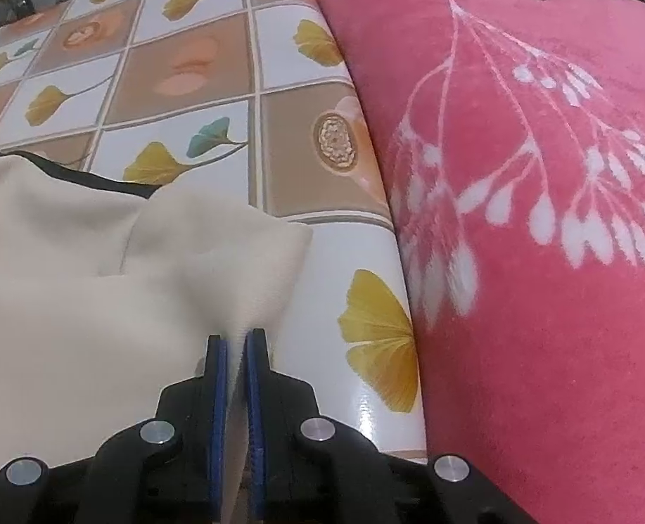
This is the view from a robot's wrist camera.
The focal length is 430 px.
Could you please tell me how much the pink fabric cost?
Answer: Can't tell from the photo.
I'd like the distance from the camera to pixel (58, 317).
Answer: 5.2 inches
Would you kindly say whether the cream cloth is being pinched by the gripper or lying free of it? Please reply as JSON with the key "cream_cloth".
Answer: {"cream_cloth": "pinched by the gripper"}
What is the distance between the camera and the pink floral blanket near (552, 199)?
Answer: 5.8 inches
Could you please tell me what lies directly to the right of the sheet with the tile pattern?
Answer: The pink fabric with white leaf patterns.
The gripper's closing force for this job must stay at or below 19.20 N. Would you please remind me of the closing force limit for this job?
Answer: The closing force limit is 19.20 N.
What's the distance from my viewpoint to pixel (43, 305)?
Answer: 5.2 inches
